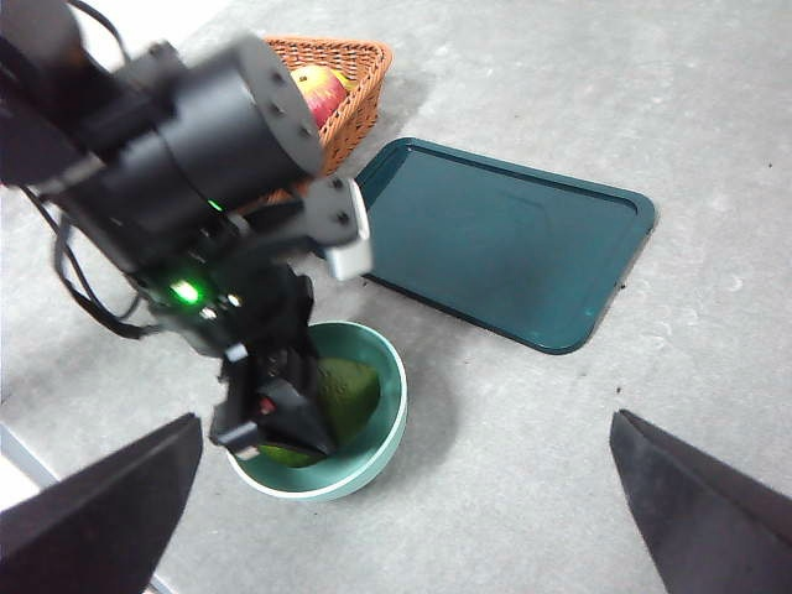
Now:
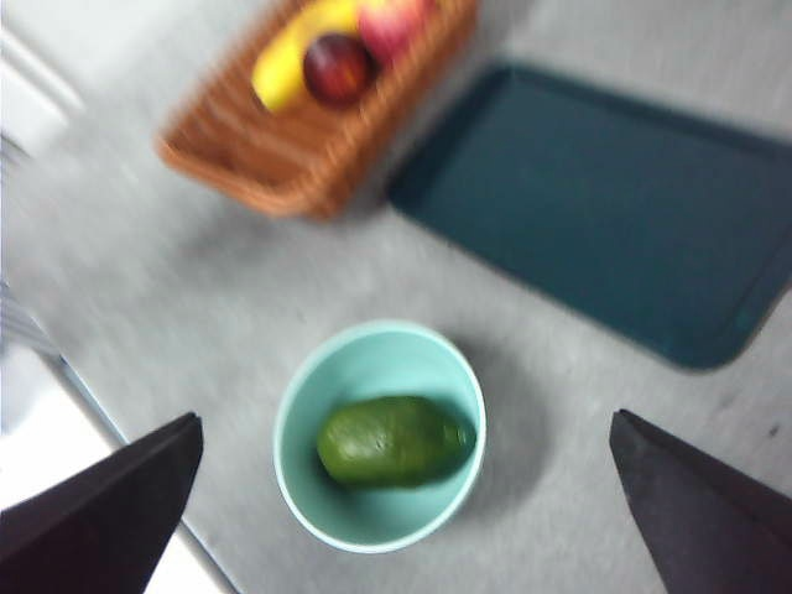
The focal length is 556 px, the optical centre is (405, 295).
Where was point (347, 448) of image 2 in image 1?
hidden
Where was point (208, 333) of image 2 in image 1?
[140, 367]
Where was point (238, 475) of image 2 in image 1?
hidden
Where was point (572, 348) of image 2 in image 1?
[467, 345]
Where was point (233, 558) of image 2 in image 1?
[168, 562]
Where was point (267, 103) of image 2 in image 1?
hidden
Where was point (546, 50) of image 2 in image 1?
[434, 133]
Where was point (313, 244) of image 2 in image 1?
hidden
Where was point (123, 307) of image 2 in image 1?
[51, 353]
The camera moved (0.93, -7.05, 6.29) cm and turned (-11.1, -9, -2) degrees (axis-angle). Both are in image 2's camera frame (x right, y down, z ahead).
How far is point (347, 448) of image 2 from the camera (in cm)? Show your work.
Match in image 1: hidden, so can't triangulate
Depth by eye ≈ 30.3 cm
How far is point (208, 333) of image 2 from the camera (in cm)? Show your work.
Match in image 1: (140, 367)
Lens distortion: small
With the camera's turn undone = (140, 367) rotated by (11.1, 9, 2) degrees = (241, 250)
Disparity in y = 250 − 333 = -83 px
Pixels from centre = 250 − 295 = -45 px
Depth = (focal length × move down − pixels from centre × move ahead) ÷ disparity = (556 × (-7.05) − (-45) × 6.29) ÷ (-83) = (-3919.8 − (-283.05)) ÷ (-83) = -3636.75 ÷ (-83) = 43.8 cm
